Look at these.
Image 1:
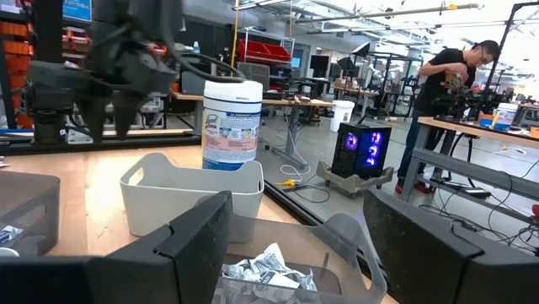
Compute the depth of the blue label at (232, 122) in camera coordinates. The camera is 0.49 m from the blue label at (232, 122).
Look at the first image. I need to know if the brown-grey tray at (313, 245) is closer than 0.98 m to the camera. Yes.
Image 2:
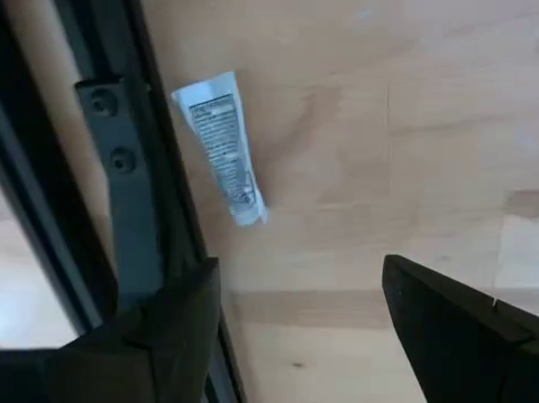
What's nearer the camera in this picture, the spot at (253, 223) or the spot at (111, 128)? The spot at (111, 128), by the look of it.
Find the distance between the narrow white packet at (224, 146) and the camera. Depth: 0.14 m.
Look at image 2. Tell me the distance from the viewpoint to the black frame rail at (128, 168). Approximately 0.12 m.
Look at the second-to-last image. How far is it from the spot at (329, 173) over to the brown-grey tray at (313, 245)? 2.61 m or so.
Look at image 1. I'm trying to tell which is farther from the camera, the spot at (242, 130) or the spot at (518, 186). The spot at (518, 186), it's more distant.
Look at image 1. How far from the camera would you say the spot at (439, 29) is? Roughly 5.05 m from the viewpoint.
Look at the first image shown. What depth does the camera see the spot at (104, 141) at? I'd estimate 0.72 m.
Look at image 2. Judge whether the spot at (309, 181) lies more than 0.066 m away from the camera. Yes.
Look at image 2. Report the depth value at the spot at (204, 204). 0.16 m from the camera.
